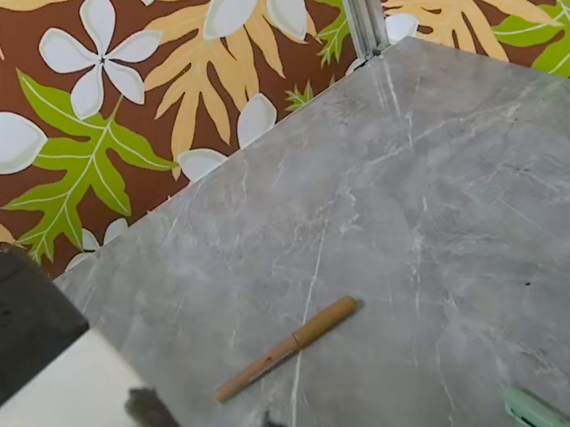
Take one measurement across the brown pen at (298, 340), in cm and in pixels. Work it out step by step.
True size: about 13.9 cm
Edges: (217, 399), (355, 299)
Size in the image = sqrt((355 - 217)^2 + (399 - 299)^2) = 170 px
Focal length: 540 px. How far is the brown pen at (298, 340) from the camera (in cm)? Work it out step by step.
Depth = focal length * true size / size in the image = 540 * 13.9 / 170 = 44.2 cm
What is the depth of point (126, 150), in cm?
73.5
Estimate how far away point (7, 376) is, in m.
0.100
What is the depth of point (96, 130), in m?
0.707
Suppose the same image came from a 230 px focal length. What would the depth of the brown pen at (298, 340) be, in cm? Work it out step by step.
Depth = focal length * true size / size in the image = 230 * 13.9 / 170 = 18.8 cm
